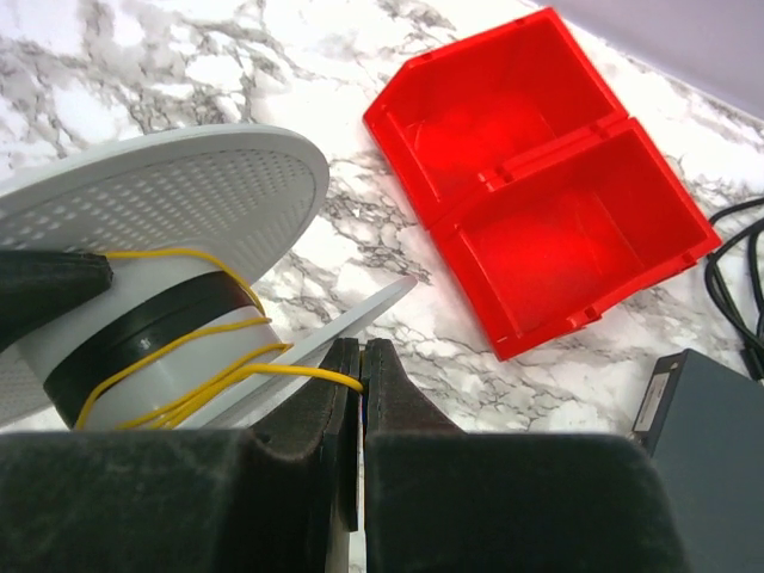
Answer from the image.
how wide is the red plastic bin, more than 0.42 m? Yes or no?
no

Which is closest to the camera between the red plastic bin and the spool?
the spool

